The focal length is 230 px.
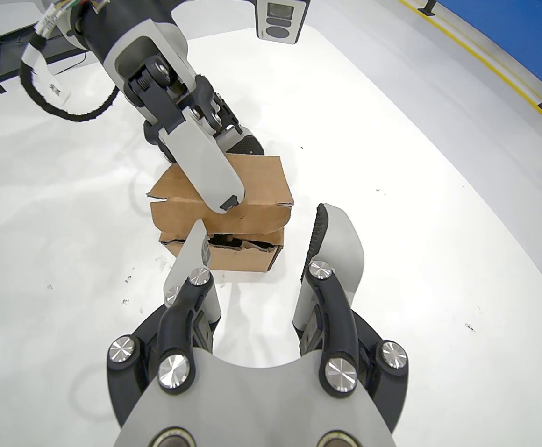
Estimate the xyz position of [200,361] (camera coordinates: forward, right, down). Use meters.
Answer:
(0.063, -0.020, 0.039)

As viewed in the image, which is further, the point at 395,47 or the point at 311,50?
the point at 395,47

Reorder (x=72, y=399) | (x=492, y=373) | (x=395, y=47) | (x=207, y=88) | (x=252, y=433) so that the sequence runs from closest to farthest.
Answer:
(x=252, y=433)
(x=207, y=88)
(x=72, y=399)
(x=492, y=373)
(x=395, y=47)

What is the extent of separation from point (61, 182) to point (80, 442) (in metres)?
0.250

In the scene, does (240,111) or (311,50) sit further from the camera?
(311,50)

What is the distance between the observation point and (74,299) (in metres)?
0.205

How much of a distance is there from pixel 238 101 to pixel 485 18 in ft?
8.775

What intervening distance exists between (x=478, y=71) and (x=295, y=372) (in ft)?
8.275

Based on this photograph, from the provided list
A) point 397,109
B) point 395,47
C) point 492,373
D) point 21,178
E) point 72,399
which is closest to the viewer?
point 72,399

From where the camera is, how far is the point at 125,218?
0.241 m

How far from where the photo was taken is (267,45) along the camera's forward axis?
0.397 meters

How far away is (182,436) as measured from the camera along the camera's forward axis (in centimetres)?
5.0

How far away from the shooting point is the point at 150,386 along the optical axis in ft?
0.184

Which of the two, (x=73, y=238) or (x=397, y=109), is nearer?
(x=73, y=238)

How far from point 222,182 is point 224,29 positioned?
185.3 cm

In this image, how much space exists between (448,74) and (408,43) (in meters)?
0.393

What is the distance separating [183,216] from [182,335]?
2.99 inches

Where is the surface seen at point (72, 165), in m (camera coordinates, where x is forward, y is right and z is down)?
(0.262, -0.235, -0.067)

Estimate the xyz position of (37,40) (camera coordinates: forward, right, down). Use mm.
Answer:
(106, -121, -95)

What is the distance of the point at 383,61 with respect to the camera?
1.503 meters

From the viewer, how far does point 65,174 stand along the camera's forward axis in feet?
0.842

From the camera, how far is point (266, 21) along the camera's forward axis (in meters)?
0.155

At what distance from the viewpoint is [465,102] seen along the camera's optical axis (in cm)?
142.4
